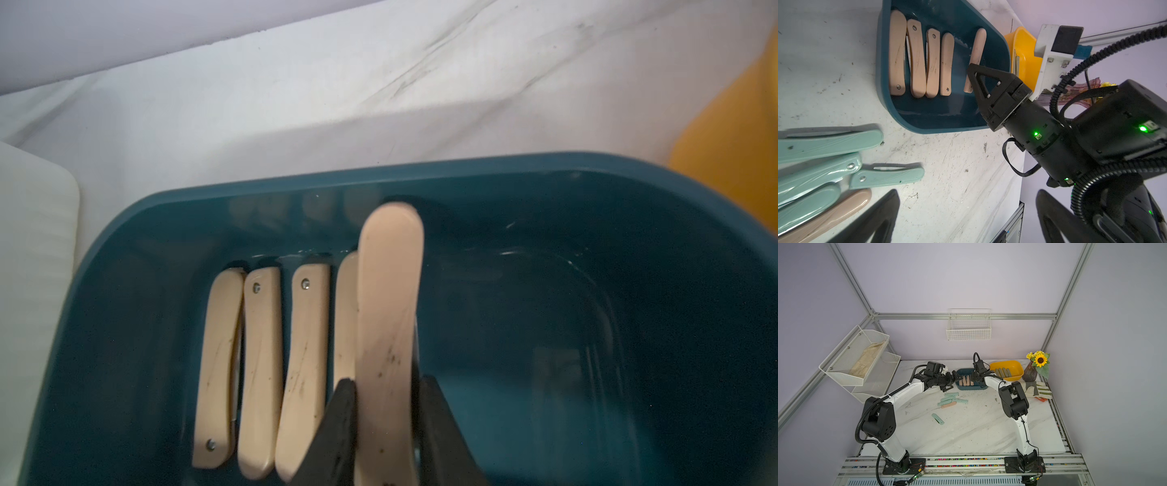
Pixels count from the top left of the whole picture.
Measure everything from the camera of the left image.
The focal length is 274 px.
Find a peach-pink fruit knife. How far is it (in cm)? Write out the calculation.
Location: (390, 293)
Endpoints: (357, 344), (414, 345)
Span in the image = sqrt((414 - 357)**2 + (345 - 344)**2) = 57 px
Physical span ~ 1.9 cm
Distance from the camera = focal length * physical span / span in the image = 274 * 1.9 / 57 = 9.1 cm
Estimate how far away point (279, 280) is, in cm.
16.2
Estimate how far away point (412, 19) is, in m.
0.186
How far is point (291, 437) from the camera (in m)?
0.135
